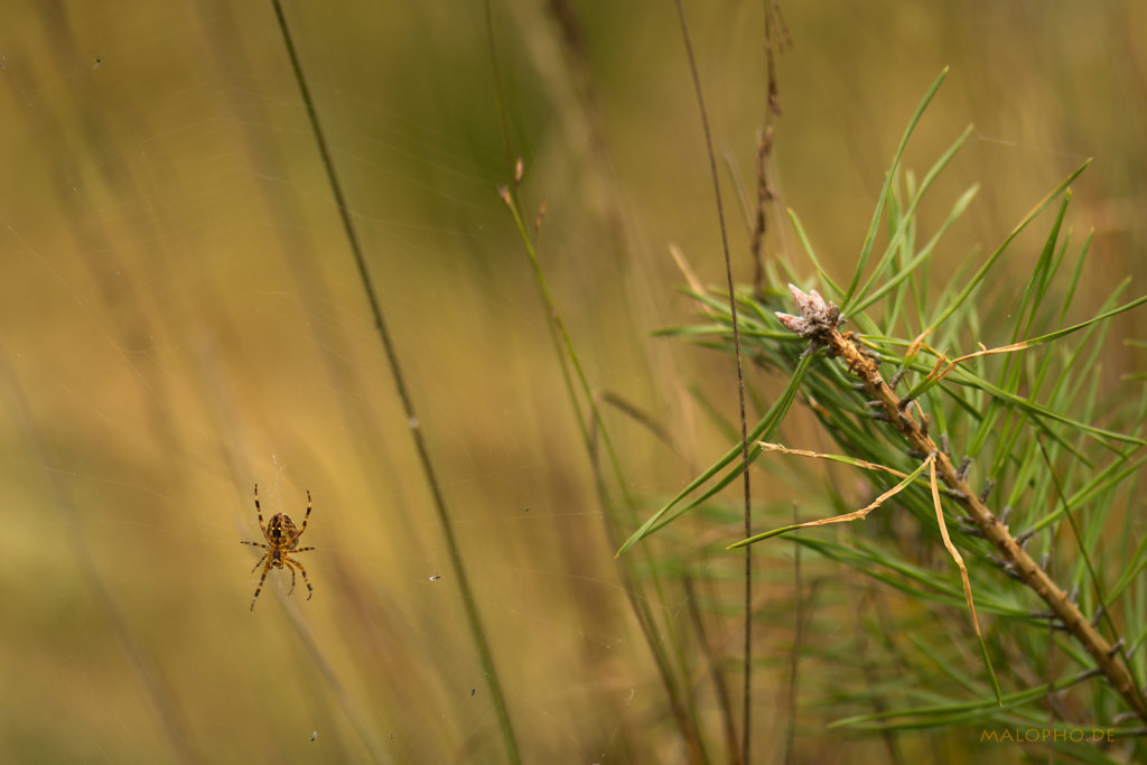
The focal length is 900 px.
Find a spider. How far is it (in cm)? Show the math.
Pixel: (280, 546)
Endpoints: (258, 484), (288, 594)
Apparent size = sqrt((288 - 258)^2 + (594 - 484)^2) = 114 px
Actual size ≈ 2.7 cm
Distance from the camera = focal length * actual size / apparent size = 900 * 2.7 / 114 = 21.3 cm
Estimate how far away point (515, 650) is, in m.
0.297
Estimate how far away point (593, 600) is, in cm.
24.2
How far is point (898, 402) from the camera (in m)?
0.114
